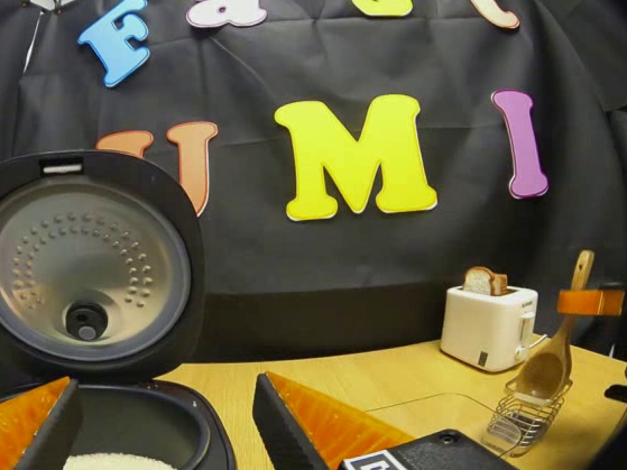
real distance the spot at (368, 349) to the spot at (209, 9) ... 104.3 centimetres
real distance the spot at (5, 37) to the spot at (138, 55) ... 47.3 centimetres
real distance the spot at (250, 235) to the spot at (233, 381) ... 34.3 centimetres
deeper object, the spot at (368, 349) vs the spot at (233, 381) ... the spot at (368, 349)
the spot at (209, 9) z distance from camera ... 77.1 centimetres
the spot at (250, 235) depth (from camera) ... 75.0 centimetres
the spot at (119, 140) distance from viewpoint ... 77.4 centimetres
